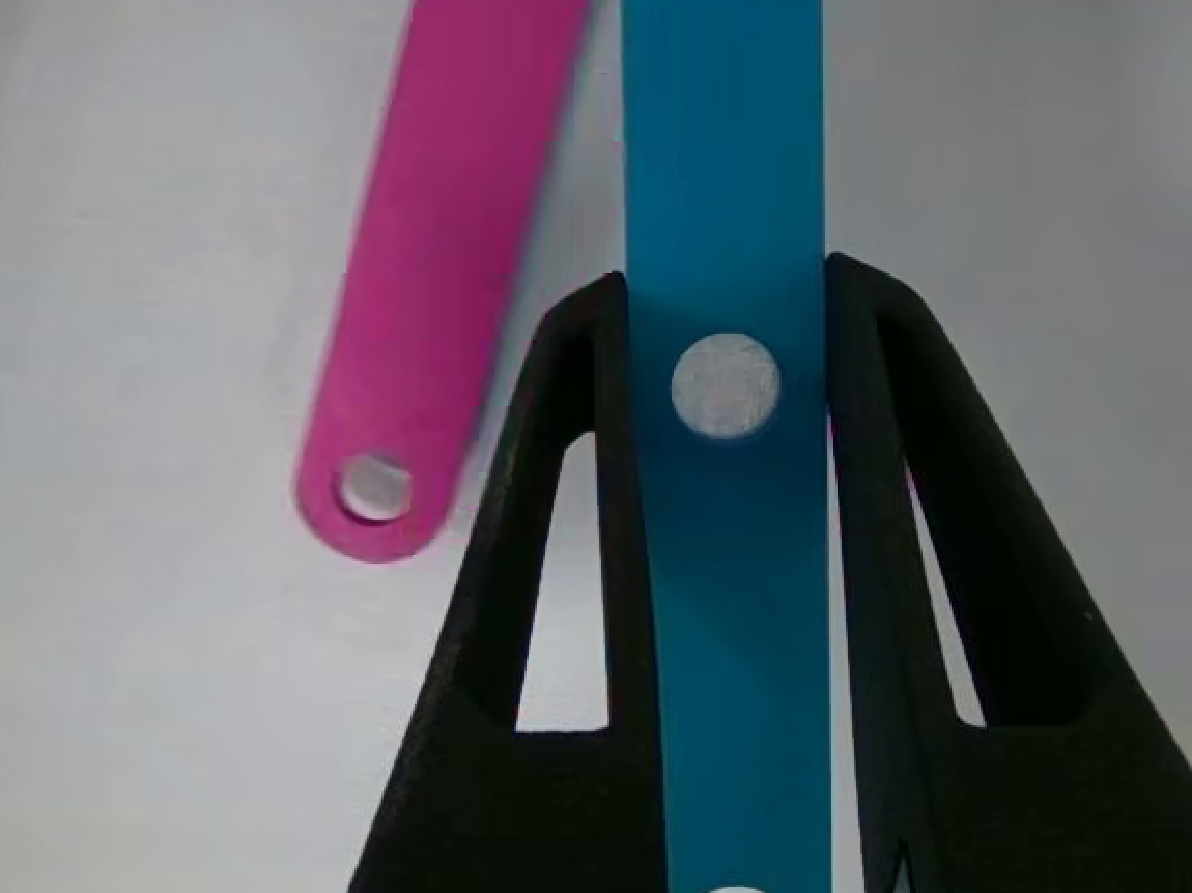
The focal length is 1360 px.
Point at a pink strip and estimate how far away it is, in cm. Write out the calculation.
Position in the image: (421, 224)
Opposite edges: (401, 53), (562, 95)
Size in pixels = √((562 - 401)² + (95 - 53)²) = 166 px
True size ≈ 2.0 cm
Depth = focal length × true size / size in pixels = 1360 × 2.0 / 166 = 16.4 cm
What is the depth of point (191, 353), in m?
0.18
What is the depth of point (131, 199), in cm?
17.3
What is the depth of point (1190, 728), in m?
0.18
